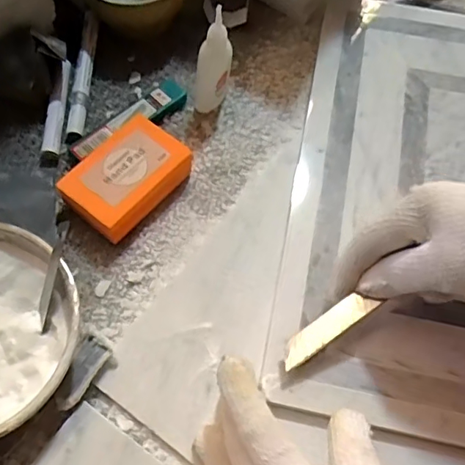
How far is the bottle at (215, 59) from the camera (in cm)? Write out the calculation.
Edges: (220, 4), (201, 113)
Physical size ≈ 9.2 cm
Apparent size = √((220 − 201)² + (113 − 4)²) = 111 px
Focal length ≈ 530 px
Depth = focal length × physical size ÷ apparent size = 530 × 9.2 ÷ 111 = 43.9 cm
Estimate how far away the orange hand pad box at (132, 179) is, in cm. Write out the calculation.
Edges: (82, 218), (171, 135)
Physical size ≈ 9.7 cm
Apparent size = √((171 − 82)² + (218 − 135)²) = 122 px
Depth = focal length × physical size ÷ apparent size = 530 × 9.7 ÷ 122 = 42.1 cm
